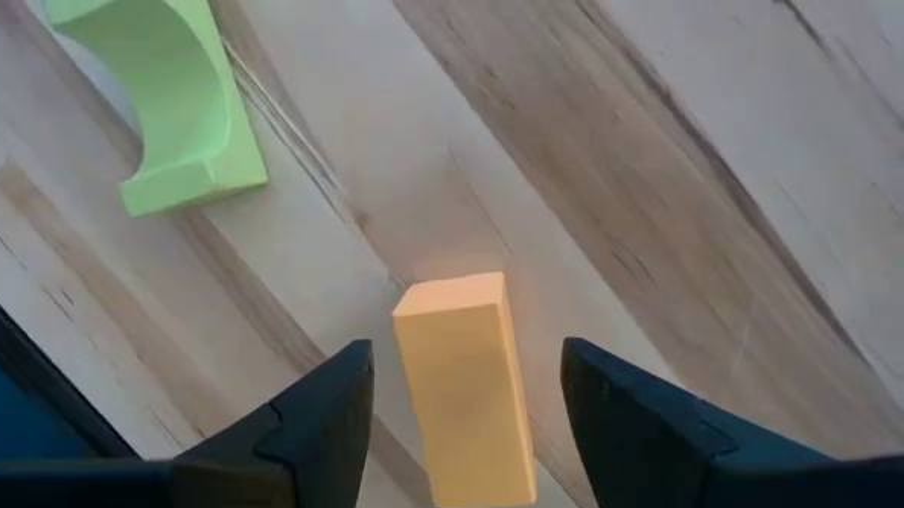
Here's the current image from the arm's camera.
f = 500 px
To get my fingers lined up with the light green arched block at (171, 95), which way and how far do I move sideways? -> 0.080 meters left
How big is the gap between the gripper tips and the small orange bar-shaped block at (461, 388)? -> about 0.023 meters
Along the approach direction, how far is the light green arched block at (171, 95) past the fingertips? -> about 0.046 meters
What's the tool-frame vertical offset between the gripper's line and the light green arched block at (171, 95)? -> 0.055 meters up
